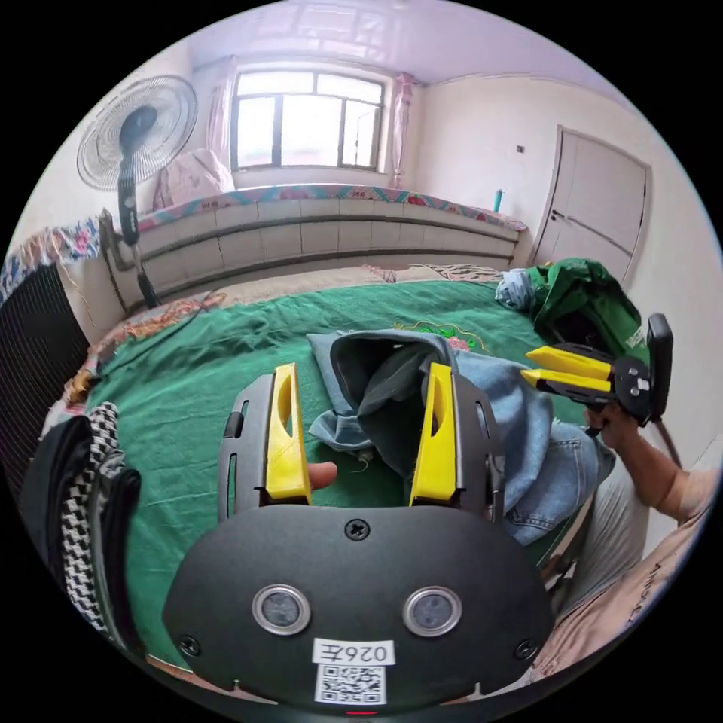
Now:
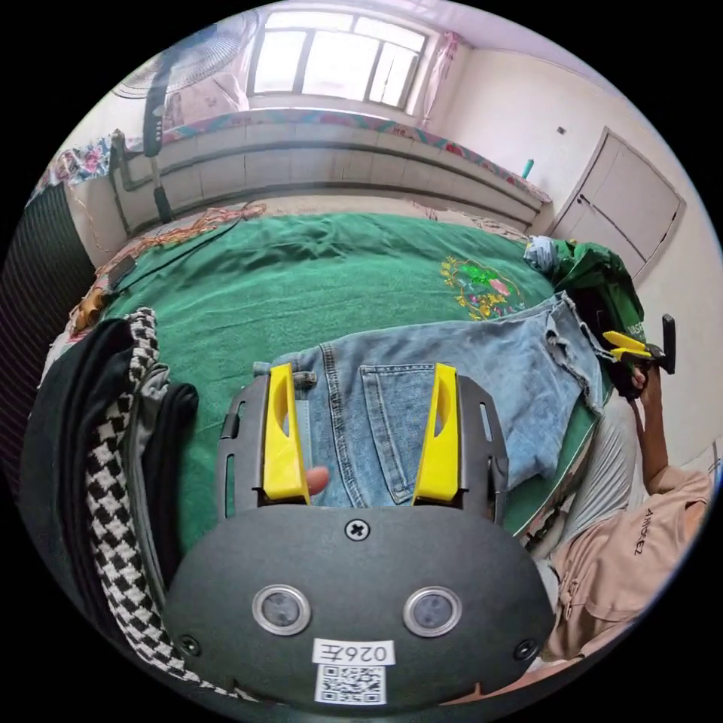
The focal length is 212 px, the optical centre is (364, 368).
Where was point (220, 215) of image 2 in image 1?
[185, 307]
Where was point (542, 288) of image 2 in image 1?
[518, 330]
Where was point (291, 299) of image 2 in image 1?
[215, 398]
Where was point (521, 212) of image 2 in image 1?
[499, 248]
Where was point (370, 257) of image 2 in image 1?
[304, 342]
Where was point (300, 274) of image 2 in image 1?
[231, 370]
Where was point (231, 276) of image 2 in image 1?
[181, 372]
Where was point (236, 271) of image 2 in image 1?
[184, 367]
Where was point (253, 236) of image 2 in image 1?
[201, 332]
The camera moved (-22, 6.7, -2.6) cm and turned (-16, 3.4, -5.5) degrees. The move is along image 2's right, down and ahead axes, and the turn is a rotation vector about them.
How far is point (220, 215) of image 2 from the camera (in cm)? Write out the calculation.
Match in image 1: (185, 307)
Lens distortion: too large to triangulate
Estimated depth: about 57.1 cm
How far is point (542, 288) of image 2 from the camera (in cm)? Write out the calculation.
Match in image 1: (518, 330)
Lens distortion: too large to triangulate
Estimated depth: about 77.2 cm
